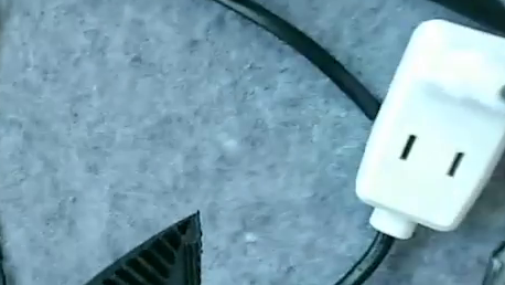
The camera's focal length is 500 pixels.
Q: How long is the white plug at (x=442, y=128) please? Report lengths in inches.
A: Estimated 2.1 inches.
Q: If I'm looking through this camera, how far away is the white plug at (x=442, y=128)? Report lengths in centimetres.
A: Depth: 12.0 centimetres.
